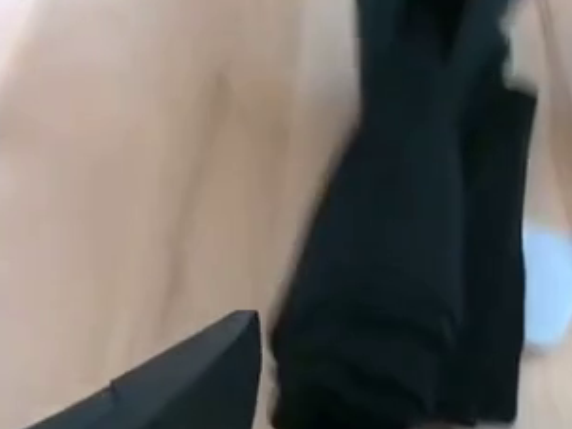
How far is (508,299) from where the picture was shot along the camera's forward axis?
6.24 inches

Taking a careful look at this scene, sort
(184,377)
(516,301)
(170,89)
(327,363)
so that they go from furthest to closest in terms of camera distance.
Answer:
(170,89) > (516,301) > (327,363) > (184,377)

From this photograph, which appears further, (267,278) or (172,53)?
(172,53)

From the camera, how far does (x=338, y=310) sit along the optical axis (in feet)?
0.42

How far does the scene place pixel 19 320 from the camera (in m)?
0.17

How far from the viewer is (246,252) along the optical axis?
17.8 centimetres

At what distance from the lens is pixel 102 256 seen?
0.18 meters

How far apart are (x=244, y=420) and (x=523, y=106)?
0.15m

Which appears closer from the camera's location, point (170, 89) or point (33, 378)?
point (33, 378)

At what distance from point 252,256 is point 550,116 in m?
0.11

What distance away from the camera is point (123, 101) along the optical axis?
21.2cm

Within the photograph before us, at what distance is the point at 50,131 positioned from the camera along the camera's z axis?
20.7cm

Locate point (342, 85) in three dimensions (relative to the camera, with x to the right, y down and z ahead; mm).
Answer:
(20, -44, 210)

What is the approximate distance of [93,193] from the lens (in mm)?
192

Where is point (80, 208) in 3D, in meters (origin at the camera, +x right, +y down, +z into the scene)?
(-0.059, -0.002, 0.189)

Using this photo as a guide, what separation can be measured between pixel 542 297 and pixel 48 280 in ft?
0.45

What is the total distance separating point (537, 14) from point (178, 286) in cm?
16.5

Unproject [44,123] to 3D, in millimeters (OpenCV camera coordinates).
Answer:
(-76, -29, 208)

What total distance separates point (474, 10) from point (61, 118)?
0.13 m

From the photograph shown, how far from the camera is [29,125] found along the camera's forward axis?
0.21 m

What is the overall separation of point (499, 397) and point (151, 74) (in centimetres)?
15.3

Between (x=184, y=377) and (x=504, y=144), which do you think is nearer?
(x=184, y=377)

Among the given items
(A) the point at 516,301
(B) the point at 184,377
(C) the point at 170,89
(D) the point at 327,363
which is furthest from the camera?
(C) the point at 170,89
